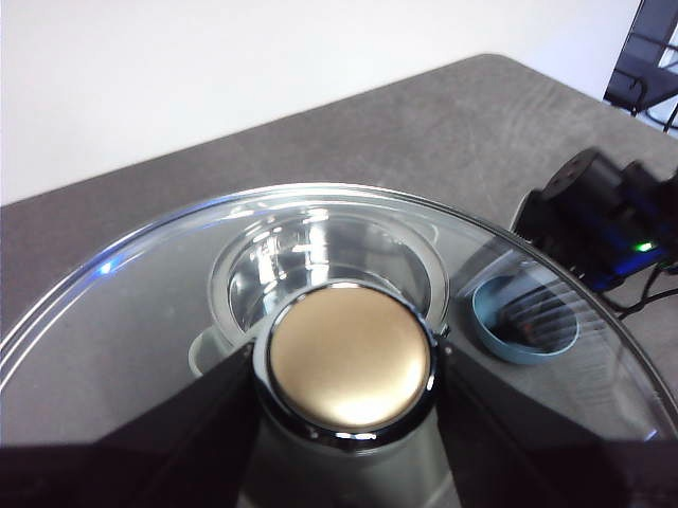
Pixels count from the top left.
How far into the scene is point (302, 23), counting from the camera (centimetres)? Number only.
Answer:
85.7
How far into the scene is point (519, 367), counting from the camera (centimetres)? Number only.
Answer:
55.0
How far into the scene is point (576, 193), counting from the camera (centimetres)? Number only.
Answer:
41.9
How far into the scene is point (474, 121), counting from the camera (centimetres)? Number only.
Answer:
94.0
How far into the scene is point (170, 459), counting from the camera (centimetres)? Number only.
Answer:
7.5
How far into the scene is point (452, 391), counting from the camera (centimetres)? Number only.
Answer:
10.5
